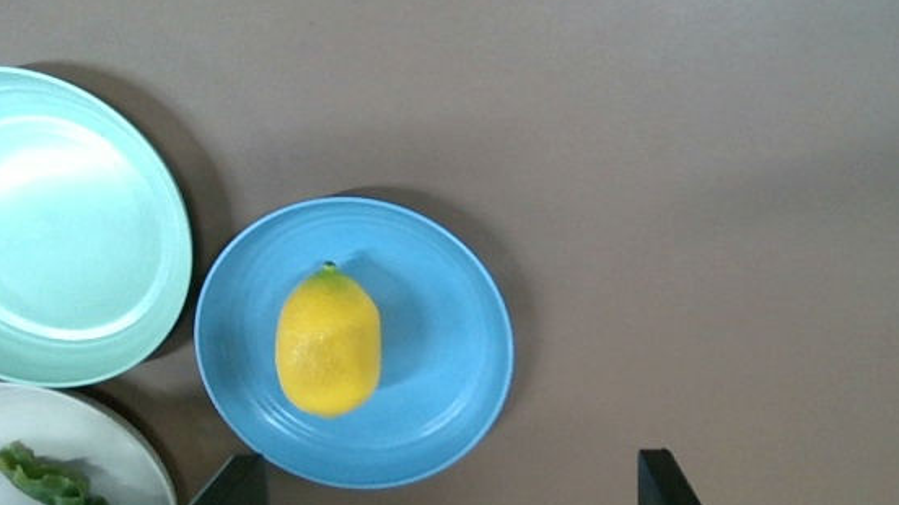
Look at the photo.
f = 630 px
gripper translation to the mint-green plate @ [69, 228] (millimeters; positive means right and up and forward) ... (-253, 34, 233)
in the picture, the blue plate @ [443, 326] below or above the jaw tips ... above
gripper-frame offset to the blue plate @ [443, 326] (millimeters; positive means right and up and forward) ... (-20, -28, 234)
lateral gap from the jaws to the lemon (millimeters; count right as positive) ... -81
